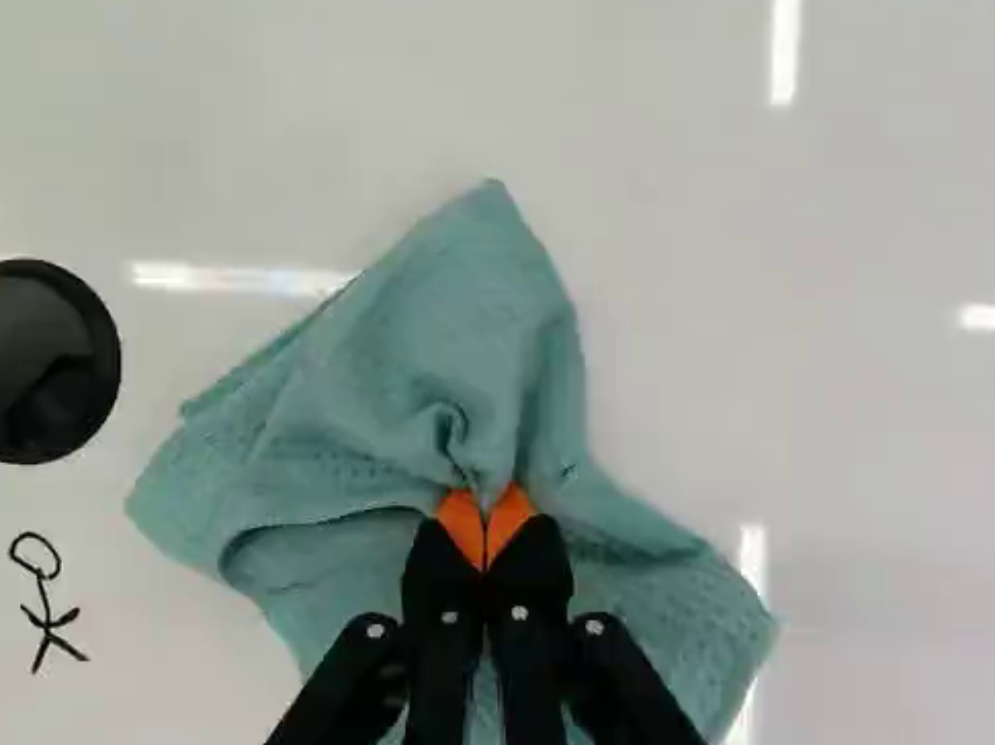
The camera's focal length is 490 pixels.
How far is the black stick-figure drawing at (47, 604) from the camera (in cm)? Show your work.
Physical size ≈ 5.3 cm
Edge pixels: (33, 533), (56, 645)
Size in the image = √((56 - 33)² + (645 - 533)²) = 114 px
Depth = focal length · physical size / size in the image = 490 · 5.3 / 114 = 22.8 cm
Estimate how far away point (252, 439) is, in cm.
19.5
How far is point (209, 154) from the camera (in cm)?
21.0
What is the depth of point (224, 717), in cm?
22.2
